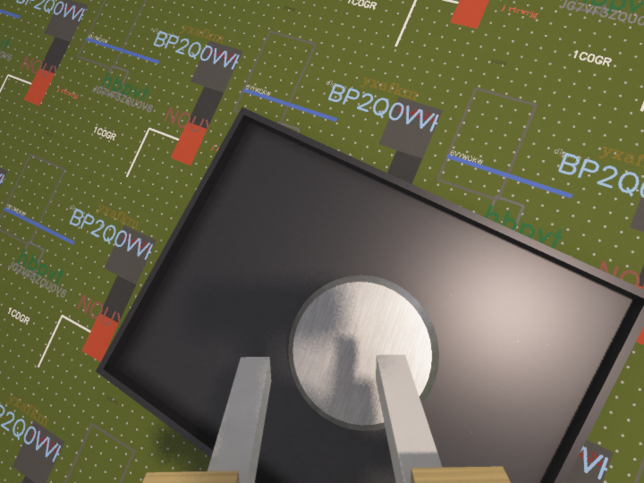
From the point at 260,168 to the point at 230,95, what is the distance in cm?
6.7

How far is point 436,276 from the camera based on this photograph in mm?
263

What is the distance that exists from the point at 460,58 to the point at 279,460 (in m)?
0.290

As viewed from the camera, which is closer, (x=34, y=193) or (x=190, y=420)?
(x=190, y=420)

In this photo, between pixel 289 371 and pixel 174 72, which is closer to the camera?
pixel 289 371

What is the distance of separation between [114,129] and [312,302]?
0.226 m

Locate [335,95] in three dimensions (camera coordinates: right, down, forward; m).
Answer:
(0.010, -0.105, 0.300)

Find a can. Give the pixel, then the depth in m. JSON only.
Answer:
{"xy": [351, 345], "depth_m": 0.233}

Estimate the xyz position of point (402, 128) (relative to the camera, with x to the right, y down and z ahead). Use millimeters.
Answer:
(55, -77, 285)

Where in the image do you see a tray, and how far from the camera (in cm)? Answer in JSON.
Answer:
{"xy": [350, 217], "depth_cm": 28.0}

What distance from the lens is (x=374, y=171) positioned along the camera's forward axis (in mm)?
269

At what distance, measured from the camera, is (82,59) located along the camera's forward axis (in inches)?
14.00

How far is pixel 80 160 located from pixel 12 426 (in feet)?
0.687

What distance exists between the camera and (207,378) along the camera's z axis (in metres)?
0.284

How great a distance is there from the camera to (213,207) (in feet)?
0.996

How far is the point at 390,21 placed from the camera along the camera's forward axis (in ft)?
0.983

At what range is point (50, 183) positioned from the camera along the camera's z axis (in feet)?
1.124

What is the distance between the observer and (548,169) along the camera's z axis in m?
0.261

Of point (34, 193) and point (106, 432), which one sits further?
point (34, 193)
